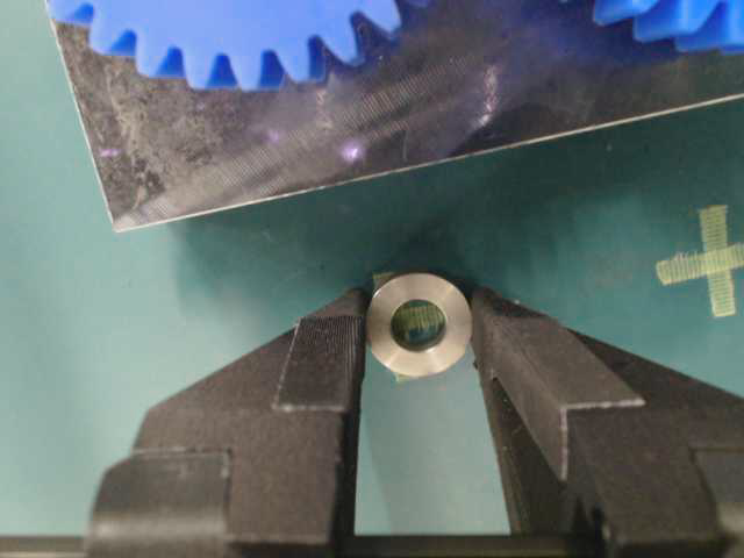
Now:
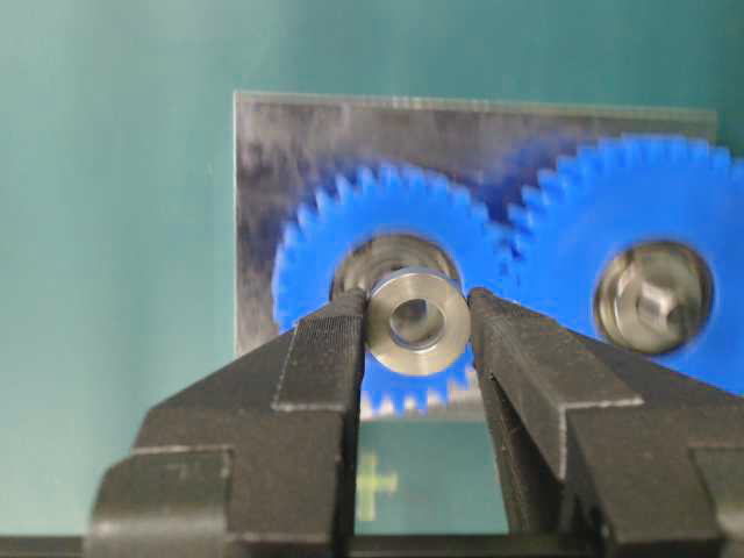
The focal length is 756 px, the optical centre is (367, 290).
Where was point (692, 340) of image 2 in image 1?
out of view
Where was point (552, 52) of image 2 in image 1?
out of view
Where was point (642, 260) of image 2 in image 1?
out of view
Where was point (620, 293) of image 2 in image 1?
out of view
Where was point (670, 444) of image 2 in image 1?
on the gripper
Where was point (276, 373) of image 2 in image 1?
on the gripper
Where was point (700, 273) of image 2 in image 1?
out of view
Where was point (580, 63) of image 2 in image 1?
out of view
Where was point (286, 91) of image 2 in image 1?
out of view
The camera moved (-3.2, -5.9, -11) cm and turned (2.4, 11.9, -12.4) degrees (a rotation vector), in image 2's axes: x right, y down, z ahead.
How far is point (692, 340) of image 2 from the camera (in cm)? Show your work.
Match in image 1: out of view, so can't triangulate
Estimated depth ≈ 20.8 cm
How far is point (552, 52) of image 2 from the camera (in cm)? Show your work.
Match in image 1: out of view, so can't triangulate
Estimated depth ≈ 25.0 cm
